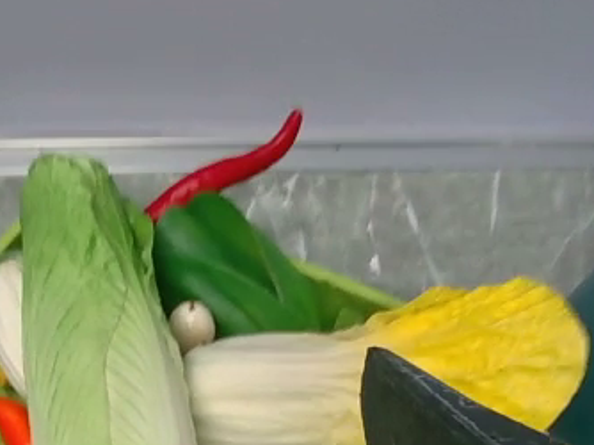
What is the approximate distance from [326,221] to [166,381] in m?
0.284

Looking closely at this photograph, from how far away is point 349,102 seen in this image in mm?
602

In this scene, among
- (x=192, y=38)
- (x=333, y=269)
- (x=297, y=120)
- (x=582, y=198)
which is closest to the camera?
(x=297, y=120)

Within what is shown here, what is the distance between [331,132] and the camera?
62.9 cm

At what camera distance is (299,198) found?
59.2 centimetres

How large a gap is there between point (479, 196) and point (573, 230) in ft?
0.267

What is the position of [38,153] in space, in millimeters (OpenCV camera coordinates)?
(-220, -59, 573)

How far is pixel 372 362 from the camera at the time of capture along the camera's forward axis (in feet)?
0.463

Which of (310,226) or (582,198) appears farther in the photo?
(582,198)

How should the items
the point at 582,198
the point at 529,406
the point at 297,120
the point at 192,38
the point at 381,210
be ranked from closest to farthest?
the point at 529,406, the point at 297,120, the point at 192,38, the point at 381,210, the point at 582,198

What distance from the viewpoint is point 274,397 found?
0.352m

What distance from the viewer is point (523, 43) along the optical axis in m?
0.571

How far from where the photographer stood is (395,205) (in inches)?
23.81

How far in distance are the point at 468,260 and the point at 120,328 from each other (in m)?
0.340

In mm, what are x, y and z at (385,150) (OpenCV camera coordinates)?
(75, -62, 635)

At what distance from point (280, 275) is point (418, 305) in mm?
93

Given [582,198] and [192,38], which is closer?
[192,38]

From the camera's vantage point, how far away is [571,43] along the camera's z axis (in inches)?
22.74

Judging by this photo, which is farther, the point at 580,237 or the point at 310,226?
the point at 580,237

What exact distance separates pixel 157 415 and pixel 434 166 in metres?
0.396

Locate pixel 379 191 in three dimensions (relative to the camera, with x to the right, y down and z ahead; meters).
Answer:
(0.068, -0.025, 0.610)

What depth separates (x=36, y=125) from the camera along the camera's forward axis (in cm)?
56.6

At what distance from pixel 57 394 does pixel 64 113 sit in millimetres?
315
